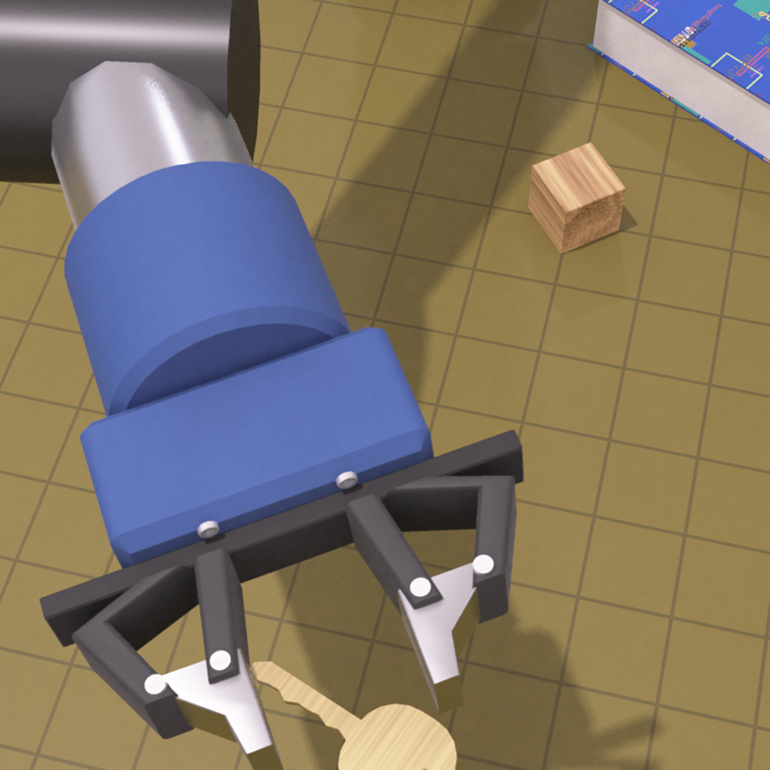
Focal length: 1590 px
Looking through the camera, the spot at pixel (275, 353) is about 390 millimeters away.
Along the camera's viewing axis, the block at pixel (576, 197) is 625 millimeters out.
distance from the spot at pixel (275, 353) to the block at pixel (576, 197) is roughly 264 millimeters
